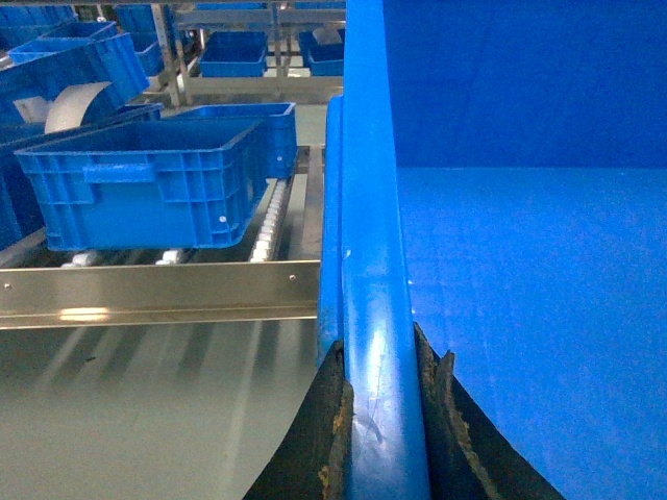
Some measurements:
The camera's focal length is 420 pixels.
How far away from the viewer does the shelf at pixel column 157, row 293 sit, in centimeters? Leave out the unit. 65.2
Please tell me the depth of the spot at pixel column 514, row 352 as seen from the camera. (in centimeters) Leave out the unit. 24.6
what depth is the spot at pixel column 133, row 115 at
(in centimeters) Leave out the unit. 113.8
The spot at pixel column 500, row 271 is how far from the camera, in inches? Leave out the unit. 11.0
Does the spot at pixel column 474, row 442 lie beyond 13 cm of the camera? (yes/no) no
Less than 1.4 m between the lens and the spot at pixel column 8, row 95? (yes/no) yes
